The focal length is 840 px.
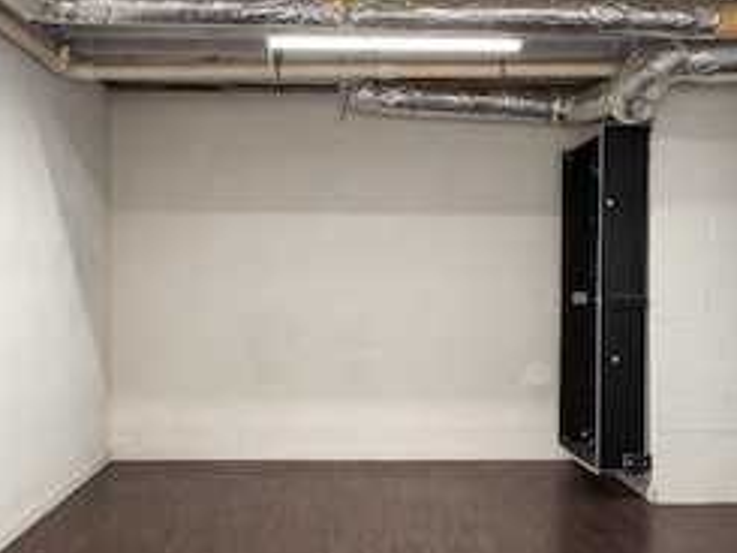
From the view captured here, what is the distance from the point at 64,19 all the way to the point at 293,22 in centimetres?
98

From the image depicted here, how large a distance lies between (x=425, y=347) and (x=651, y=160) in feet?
6.39

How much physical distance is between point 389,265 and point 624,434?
1.90 m

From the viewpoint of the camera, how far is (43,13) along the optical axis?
3521 millimetres

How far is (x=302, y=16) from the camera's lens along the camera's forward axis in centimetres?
358

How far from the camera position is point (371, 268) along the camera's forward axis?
228 inches

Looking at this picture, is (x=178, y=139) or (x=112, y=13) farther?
(x=178, y=139)

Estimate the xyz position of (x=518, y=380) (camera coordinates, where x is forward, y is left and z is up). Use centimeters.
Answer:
(580, -103, -72)

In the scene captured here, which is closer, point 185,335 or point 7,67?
point 7,67

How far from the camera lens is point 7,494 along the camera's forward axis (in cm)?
395

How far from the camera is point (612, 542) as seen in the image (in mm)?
4083

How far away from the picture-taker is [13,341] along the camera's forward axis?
402 centimetres

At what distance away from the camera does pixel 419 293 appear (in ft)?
19.0

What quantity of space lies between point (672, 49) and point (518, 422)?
274 centimetres

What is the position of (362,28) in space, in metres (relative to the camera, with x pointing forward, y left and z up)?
(3.64, 0.03, 1.08)

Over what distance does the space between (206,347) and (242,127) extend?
1.53m

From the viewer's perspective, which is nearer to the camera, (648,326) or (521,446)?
(648,326)

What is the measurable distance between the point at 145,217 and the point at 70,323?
113 cm

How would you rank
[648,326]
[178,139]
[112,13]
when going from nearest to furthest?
[112,13] → [648,326] → [178,139]

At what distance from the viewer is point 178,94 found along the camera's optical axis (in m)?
5.72

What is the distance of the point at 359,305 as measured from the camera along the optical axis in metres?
5.79

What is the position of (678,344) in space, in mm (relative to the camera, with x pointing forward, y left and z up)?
(4772, -1751, -384)

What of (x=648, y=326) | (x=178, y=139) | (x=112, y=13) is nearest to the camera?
(x=112, y=13)
